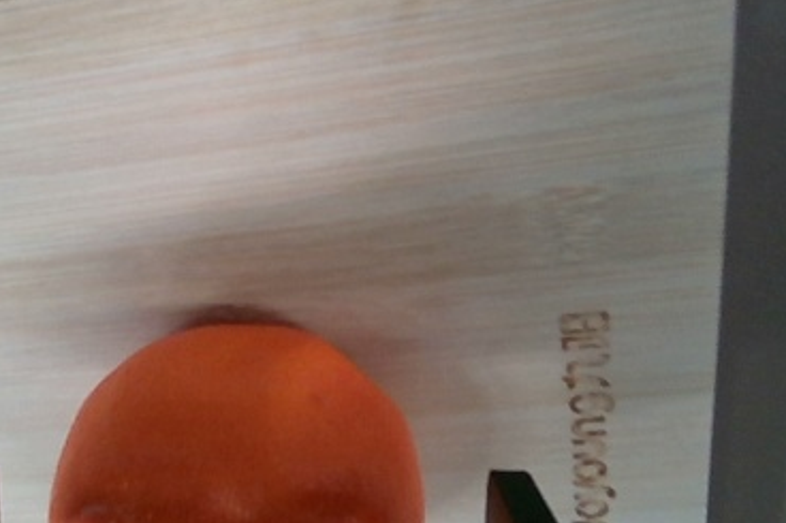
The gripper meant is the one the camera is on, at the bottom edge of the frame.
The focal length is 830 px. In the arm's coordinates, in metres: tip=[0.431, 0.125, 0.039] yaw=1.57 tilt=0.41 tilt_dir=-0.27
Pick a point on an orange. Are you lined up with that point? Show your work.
Orange: at (238, 504)
Spot straight below the gripper: (243, 514)
Error right in the picture ≈ 0.004 m
Error up in the picture ≈ 0.022 m
Picture right, in the arm's axes = (cos(yaw), sin(yaw)) = (cos(1.57), sin(1.57)) = (0.001, 1.000)
Picture up, in the arm's axes = (-sin(yaw), cos(yaw)) = (-1.000, 0.001)
Move = error right × picture right + error up × picture up = 0.004 × (0.001, 1.000) + 0.022 × (-1.000, 0.001) = (-0.022, 0.004) m
Target = tip + move = (0.431, 0.125) + (-0.022, 0.004) = (0.409, 0.129) m
Distance to move = √((-0.022)² + 0.004²) = 0.022 m
Lined up (within 0.02 m)? 0.022 ≥ 0.02, so no
